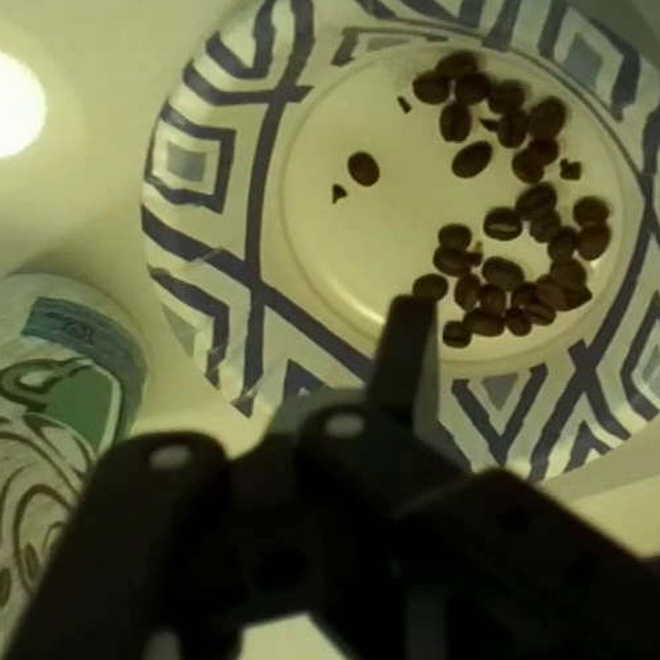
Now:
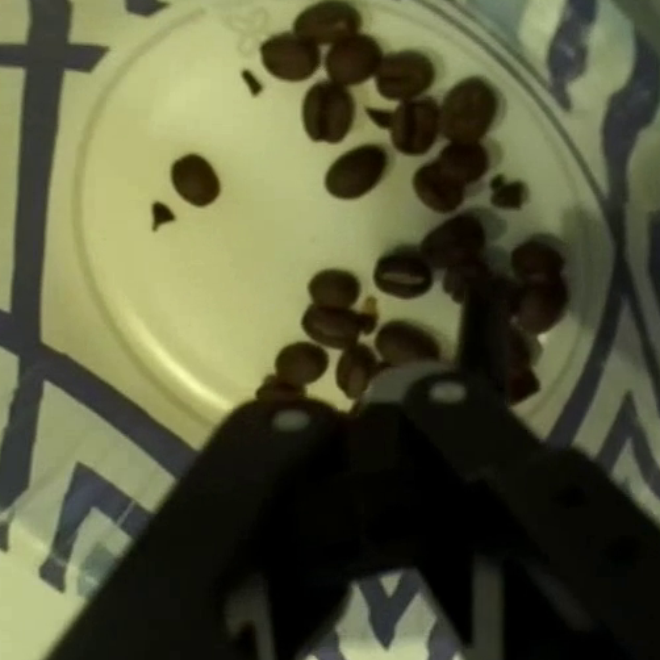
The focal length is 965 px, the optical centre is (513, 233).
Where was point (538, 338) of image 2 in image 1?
[591, 264]
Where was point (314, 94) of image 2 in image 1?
[447, 111]
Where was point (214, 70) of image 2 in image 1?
[379, 96]
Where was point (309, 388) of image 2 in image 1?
[439, 304]
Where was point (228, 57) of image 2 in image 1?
[388, 88]
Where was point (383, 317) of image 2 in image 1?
[486, 255]
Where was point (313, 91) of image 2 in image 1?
[446, 109]
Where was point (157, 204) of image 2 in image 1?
[335, 185]
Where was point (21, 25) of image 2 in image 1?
[277, 79]
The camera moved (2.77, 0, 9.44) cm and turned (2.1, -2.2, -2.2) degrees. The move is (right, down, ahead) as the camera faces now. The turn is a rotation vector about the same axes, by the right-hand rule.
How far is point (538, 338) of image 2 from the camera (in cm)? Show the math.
In image 1: (591, 264)
Lens distortion: small
Corrected for the turn = (591, 264) rotated by (-2.1, 2.2, 2.2) degrees = (627, 303)
Parallax in x = 627 - 538 = 89 px
Pixels from centre = 627 - 513 = 114 px
Depth = (focal length × move right - pixels from centre × move ahead) / parallax = (965 × 2.77 - 114 × 9.44) / 89 = (2673.05 - 1076.16) / 89 = 1596.89 / 89 = 17.9 cm
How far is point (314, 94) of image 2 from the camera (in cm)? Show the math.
In image 1: (447, 111)
Lens distortion: small
Corrected for the turn = (447, 111) rotated by (-2.1, 2.2, 2.2) degrees = (488, 145)
Parallax in x = 488 - 314 = 174 px
Pixels from centre = 488 - 513 = -25 px
Depth = (focal length × move right - pixels from centre × move ahead) / parallax = (965 × 2.77 - (-25) × 9.44) / 174 = (2673.05 - (-236)) / 174 = 2909.05 / 174 = 16.7 cm
